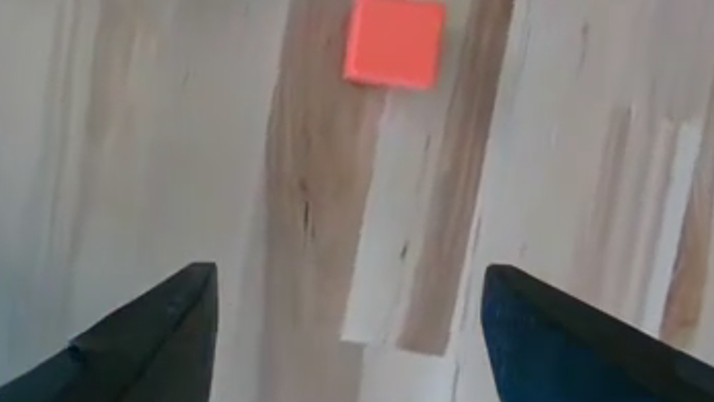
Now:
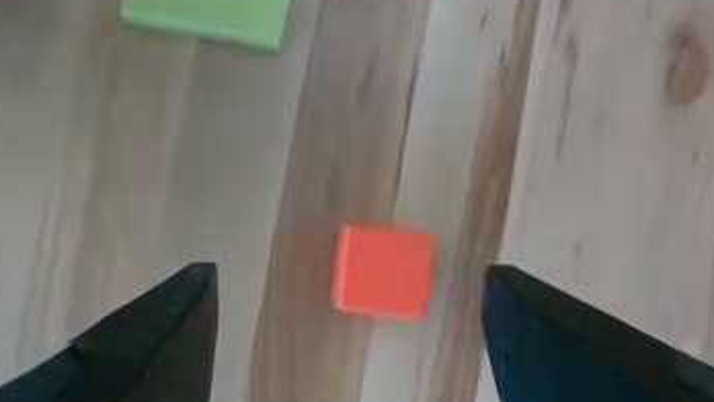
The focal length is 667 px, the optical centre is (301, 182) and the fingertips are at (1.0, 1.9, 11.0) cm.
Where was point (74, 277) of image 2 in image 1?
[95, 58]
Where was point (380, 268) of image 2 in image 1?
[391, 34]
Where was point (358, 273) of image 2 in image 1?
[369, 39]
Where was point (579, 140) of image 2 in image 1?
out of view
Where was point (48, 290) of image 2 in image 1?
[69, 69]
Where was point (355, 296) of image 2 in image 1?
[367, 61]
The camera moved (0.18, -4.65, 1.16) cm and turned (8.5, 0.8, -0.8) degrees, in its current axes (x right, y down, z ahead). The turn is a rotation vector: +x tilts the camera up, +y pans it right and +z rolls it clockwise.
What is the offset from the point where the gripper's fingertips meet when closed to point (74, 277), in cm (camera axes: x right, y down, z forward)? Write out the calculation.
Match in image 1: (95, 58)
Lens distortion: small
Without the rotation = (95, 58) rotated by (-8.5, -0.8, 0.8) degrees = (89, 155)
Shift in y = 155 - 277 = -122 px
Pixels from centre = 155 - 182 = -27 px
Depth = (focal length * move down - pixels from centre * move ahead) / shift = (667 * (-4.65) - (-27) * 1.16) / (-122) = (-3101.55 - (-31.32)) / (-122) = -3070.23 / (-122) = 25.2 cm
Right of the camera = (x - centre x) * depth / focal length = (74 - 301) * 25.2 / 667 = -8.6 cm
Down from the camera = (y - centre y) * depth / focal length = (277 - 182) * 25.2 / 667 = 3.6 cm
Offset = (right, down, depth) - fingertips = (-8.6, 3.6, 25.2) - (1.0, 1.9, 11.0) = (-9.6, 1.7, 14.2) cm
Between the fingers? no
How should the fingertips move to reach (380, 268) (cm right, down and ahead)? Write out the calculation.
Match in image 1: (391, 34)
Lens distortion: small
Without the rotation = (391, 34) rotated by (-8.5, -0.8, 0.8) degrees = (381, 137)
Shift in y = 137 - 268 = -131 px
Pixels from centre = 137 - 182 = -45 px
Depth = (focal length * move down - pixels from centre * move ahead) / shift = (667 * (-4.65) - (-45) * 1.16) / (-131) = (-3101.55 - (-52.2)) / (-131) = -3049.35 / (-131) = 23.3 cm
Right of the camera = (x - centre x) * depth / focal length = (380 - 301) * 23.3 / 667 = 2.8 cm
Down from the camera = (y - centre y) * depth / focal length = (268 - 182) * 23.3 / 667 = 3.0 cm
Offset = (right, down, depth) - fingertips = (2.8, 3.0, 23.3) - (1.0, 1.9, 11.0) = (1.8, 1.1, 12.3) cm
Between the fingers? no
